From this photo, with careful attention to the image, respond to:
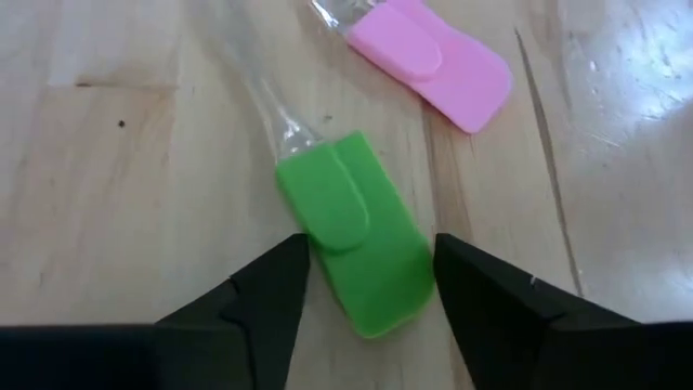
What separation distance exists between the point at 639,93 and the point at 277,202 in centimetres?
12.6

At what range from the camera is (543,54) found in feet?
0.39

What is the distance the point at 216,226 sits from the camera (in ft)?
0.31

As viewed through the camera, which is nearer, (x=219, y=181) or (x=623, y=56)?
(x=219, y=181)

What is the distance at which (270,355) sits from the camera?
72mm

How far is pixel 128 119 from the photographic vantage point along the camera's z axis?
10.1 centimetres

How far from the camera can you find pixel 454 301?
92 mm

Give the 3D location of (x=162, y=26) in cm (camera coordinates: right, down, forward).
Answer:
(-5.7, -5.2, 10.9)

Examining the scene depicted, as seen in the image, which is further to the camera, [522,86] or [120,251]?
[522,86]

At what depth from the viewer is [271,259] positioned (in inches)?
3.34

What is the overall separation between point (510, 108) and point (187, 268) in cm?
10.6

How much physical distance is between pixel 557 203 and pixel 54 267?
5.45 inches

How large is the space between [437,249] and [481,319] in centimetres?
2.5

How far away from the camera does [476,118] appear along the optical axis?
0.11 metres

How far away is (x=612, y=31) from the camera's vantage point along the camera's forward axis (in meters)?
0.12

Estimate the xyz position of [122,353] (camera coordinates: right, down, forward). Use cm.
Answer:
(-2.3, 1.6, 3.6)

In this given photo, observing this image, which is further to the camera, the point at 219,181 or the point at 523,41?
the point at 523,41
